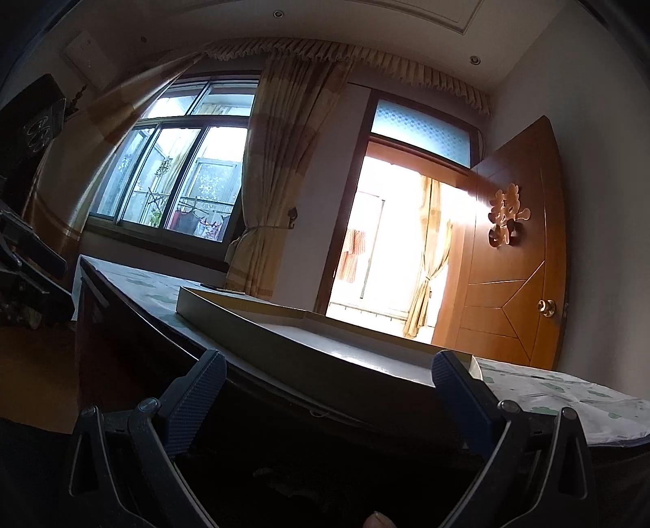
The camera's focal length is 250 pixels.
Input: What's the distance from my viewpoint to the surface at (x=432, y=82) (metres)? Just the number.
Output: 1.237
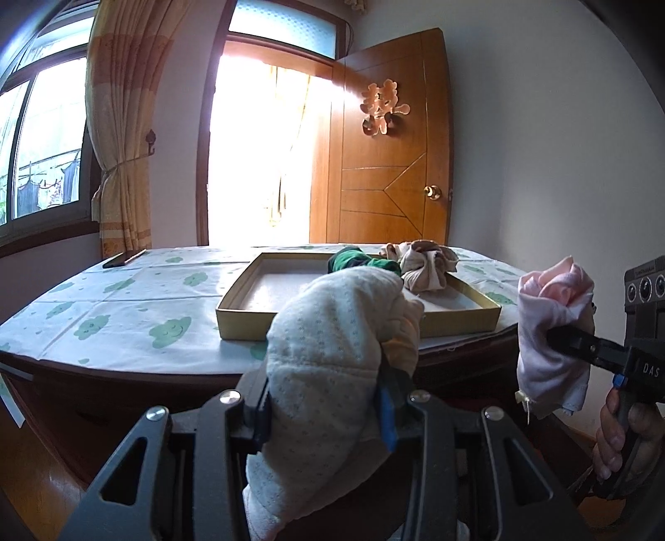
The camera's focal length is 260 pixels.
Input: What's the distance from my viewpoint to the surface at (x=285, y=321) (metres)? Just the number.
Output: 0.104
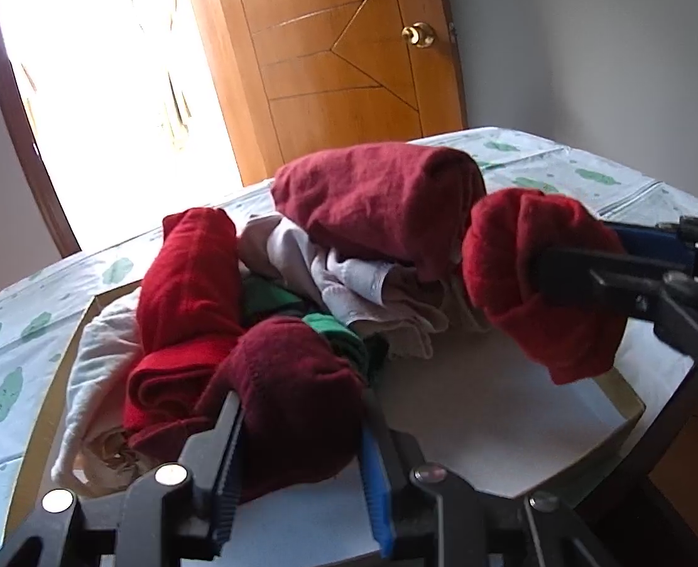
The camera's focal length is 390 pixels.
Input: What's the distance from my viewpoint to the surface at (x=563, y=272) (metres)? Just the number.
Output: 0.107
